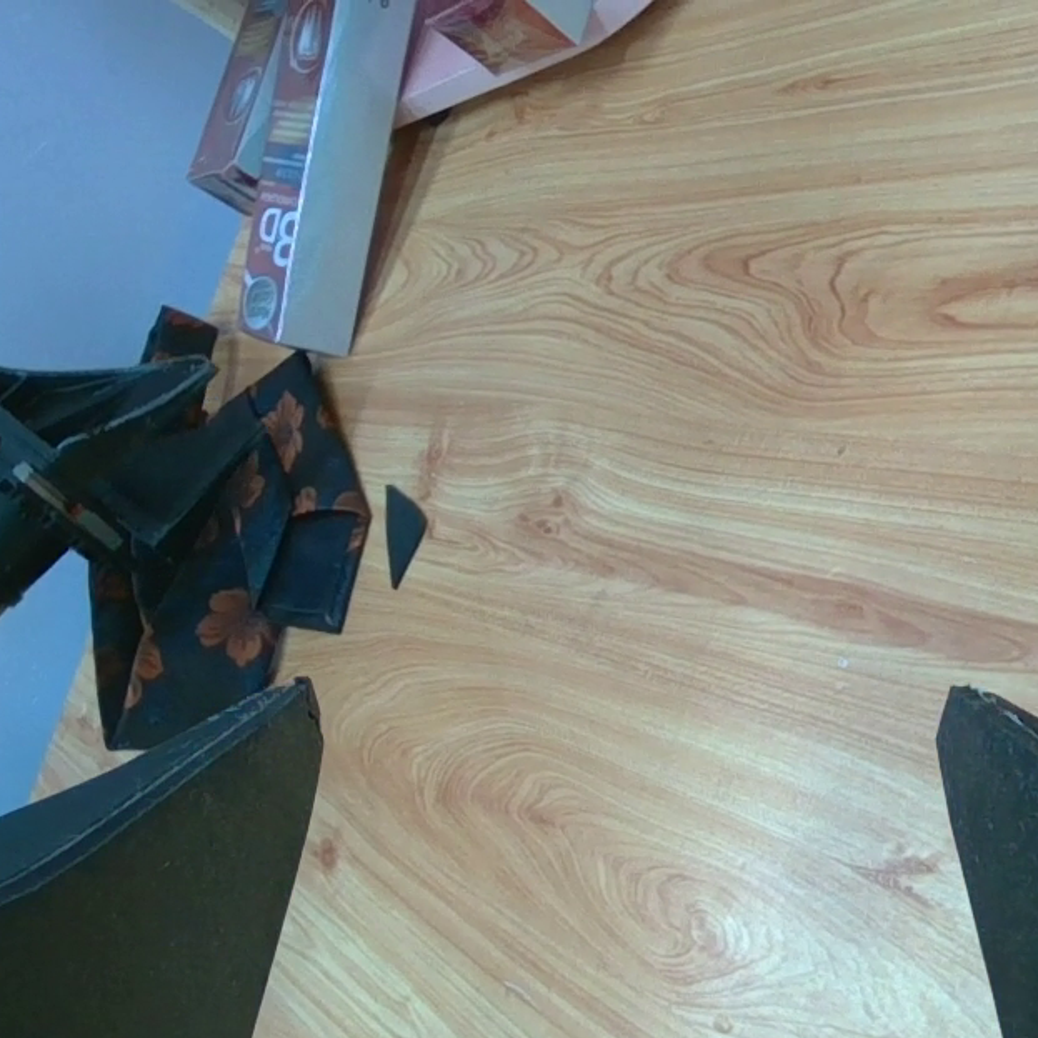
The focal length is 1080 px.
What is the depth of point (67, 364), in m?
0.708
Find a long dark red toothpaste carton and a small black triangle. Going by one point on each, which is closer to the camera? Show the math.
Long dark red toothpaste carton: at (319, 269), depth ≈ 53.0 cm
Small black triangle: at (400, 514), depth ≈ 47.7 cm
Compare the depths: 47.7 < 53.0
Answer: small black triangle
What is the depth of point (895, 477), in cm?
30.6
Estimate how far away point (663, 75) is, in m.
0.434
